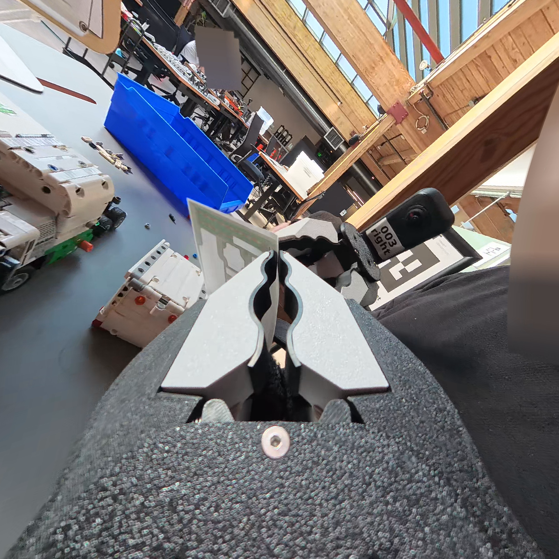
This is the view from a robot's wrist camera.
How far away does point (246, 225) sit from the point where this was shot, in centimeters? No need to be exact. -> Approximately 14 centimeters.
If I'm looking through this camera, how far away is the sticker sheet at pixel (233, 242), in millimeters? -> That's 155 millimeters.
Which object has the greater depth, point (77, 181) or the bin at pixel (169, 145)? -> Probably the bin at pixel (169, 145).
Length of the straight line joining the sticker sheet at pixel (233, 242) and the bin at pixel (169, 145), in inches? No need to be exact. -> ~17 inches
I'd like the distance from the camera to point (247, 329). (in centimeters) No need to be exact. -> It's about 8 centimeters away.
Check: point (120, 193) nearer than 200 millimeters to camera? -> No.
